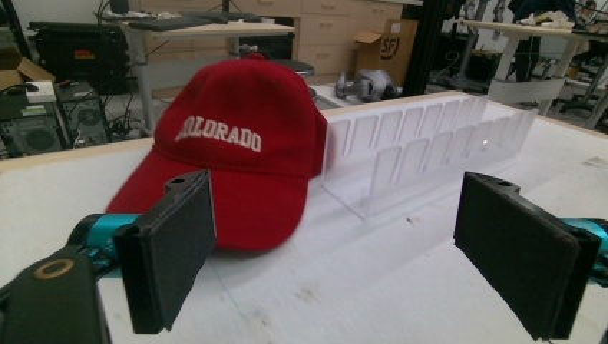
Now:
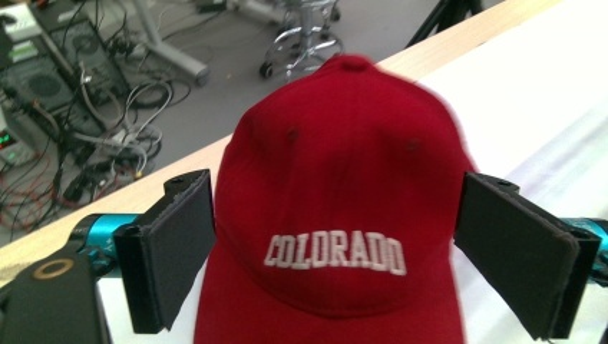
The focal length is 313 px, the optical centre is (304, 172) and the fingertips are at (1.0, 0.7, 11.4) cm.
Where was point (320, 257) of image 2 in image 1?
[208, 131]
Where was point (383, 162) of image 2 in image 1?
[255, 91]
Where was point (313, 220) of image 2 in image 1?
[209, 113]
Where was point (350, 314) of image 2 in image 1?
[220, 166]
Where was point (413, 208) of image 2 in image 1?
[272, 121]
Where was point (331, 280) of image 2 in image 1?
[213, 144]
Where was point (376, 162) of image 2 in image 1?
[251, 90]
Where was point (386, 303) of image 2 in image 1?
[245, 165]
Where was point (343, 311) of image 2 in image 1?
[216, 164]
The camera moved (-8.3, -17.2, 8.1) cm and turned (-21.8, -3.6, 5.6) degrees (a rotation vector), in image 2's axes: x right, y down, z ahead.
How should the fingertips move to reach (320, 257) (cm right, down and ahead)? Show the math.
In image 1: (208, 131)
Lens distortion: small
Corrected for the turn = (208, 131) rotated by (21.8, 3.6, -5.6) degrees = (208, 9)
Disparity in y = 9 - 257 = -248 px
Pixels from centre = 9 - 172 = -163 px
Depth = (focal length * move down - pixels from centre * move ahead) / disparity = (313 * (-17.2) - (-163) * 8.1) / (-248) = (-5383.6 - (-1320.3)) / (-248) = -4063.3 / (-248) = 16.4 cm
Right of the camera = (x - centre x) * depth / focal length = (320 - 304) * 16.4 / 313 = 0.8 cm
Down from the camera = (y - centre y) * depth / focal length = (257 - 172) * 16.4 / 313 = 4.5 cm
From the fingertips = (right, down, depth) - fingertips = (0.8, 4.5, 16.4) - (1.0, 0.7, 11.4) = (-0.2, 3.8, 5.0) cm
Between the fingers? no
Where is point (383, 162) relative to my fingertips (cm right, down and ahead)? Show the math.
In image 1: (255, 91)
Lens distortion: small
Corrected for the turn = (255, 91) rotated by (21.8, 3.6, -5.6) degrees = (252, -50)
Disparity in y = -50 - 162 = -212 px
Pixels from centre = -50 - 172 = -222 px
Depth = (focal length * move down - pixels from centre * move ahead) / disparity = (313 * (-17.2) - (-222) * 8.1) / (-212) = (-5383.6 - (-1798.2)) / (-212) = -3585.4 / (-212) = 16.9 cm
Right of the camera = (x - centre x) * depth / focal length = (383 - 304) * 16.9 / 313 = 4.3 cm
Down from the camera = (y - centre y) * depth / focal length = (162 - 172) * 16.9 / 313 = -0.5 cm
From the fingertips = (right, down, depth) - fingertips = (4.3, -0.5, 16.9) - (1.0, 0.7, 11.4) = (3.3, -1.2, 5.5) cm
Between the fingers? no
